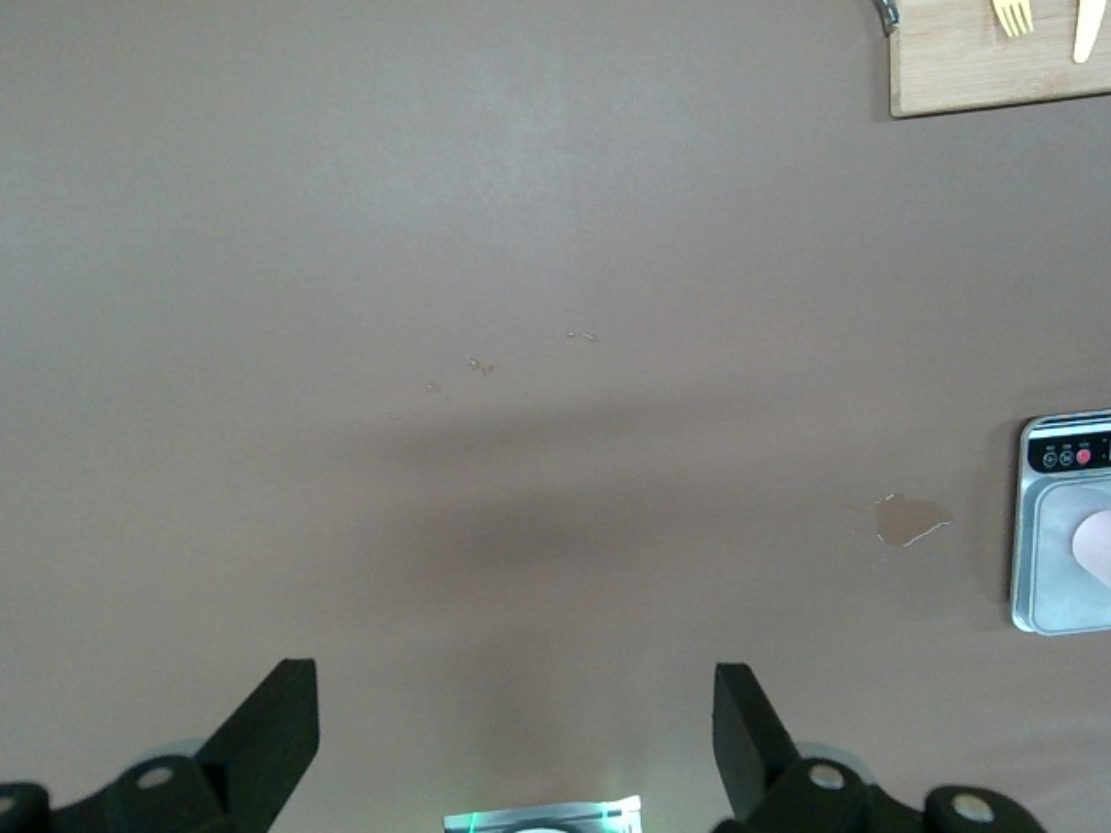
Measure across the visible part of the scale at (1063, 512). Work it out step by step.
Actual size ≈ 19.8 cm
Edges: (1061, 415), (1061, 634)
Size in the image = 634 - 415 = 219 px
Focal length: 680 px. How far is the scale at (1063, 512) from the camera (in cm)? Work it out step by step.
Distance from the camera = focal length · actual size / size in the image = 680 · 19.8 / 219 = 61.5 cm
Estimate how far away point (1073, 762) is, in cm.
66.2
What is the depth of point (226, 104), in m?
0.502
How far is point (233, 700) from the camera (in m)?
0.618
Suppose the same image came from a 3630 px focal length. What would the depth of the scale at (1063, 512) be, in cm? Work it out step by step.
Distance from the camera = focal length · actual size / size in the image = 3630 · 19.8 / 219 = 328.2 cm
